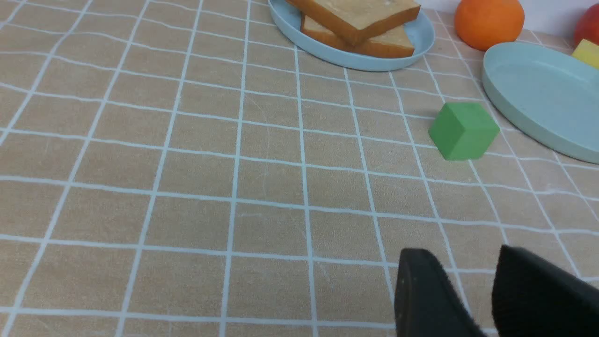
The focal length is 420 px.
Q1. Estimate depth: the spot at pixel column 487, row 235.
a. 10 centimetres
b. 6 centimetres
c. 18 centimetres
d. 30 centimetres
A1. d

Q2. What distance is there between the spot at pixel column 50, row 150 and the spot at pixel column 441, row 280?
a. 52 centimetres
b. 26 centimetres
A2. b

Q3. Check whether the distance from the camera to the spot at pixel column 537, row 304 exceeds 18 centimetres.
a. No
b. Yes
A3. a

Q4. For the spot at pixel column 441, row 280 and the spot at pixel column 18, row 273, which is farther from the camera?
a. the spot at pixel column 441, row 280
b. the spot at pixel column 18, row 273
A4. b

